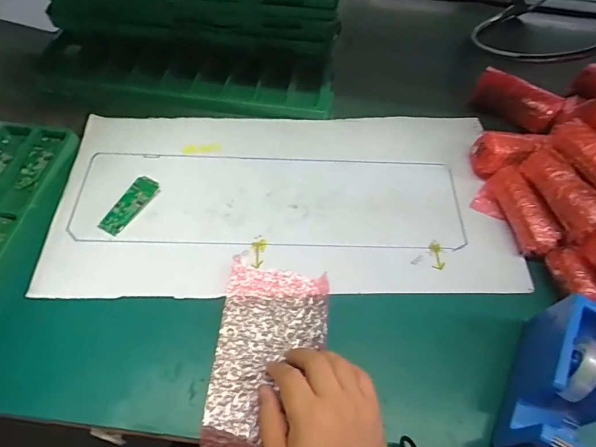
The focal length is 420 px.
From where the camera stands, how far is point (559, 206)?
16.71 inches

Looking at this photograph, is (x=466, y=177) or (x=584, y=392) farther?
(x=466, y=177)

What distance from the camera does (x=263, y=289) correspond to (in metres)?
0.41

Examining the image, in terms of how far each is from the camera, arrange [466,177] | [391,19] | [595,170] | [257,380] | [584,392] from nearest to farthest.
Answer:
[584,392] < [257,380] < [595,170] < [466,177] < [391,19]

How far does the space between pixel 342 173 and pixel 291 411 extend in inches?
11.05

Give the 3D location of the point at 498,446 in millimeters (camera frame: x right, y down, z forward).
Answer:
(163, 181, 339)

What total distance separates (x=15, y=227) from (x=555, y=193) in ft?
1.80

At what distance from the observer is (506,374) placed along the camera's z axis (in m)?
0.39

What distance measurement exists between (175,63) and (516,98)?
0.46 meters

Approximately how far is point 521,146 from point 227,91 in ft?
1.22

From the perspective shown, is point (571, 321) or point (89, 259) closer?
point (571, 321)

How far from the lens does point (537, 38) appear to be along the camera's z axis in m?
0.72

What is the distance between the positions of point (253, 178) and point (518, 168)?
0.30 meters

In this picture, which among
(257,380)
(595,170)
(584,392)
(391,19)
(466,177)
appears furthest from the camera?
(391,19)

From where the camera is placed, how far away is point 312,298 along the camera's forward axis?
1.352 feet

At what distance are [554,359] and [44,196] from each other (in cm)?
50.7

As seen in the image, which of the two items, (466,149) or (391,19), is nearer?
(466,149)

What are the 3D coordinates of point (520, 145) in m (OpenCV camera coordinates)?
(0.257, -0.090, 0.482)

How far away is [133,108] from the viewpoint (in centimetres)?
53.7

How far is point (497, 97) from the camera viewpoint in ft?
1.85

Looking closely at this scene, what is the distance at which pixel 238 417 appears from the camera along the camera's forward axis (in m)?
0.35

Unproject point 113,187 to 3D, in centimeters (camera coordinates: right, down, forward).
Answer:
(-20.6, -4.1, 47.8)

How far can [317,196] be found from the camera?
0.49 meters
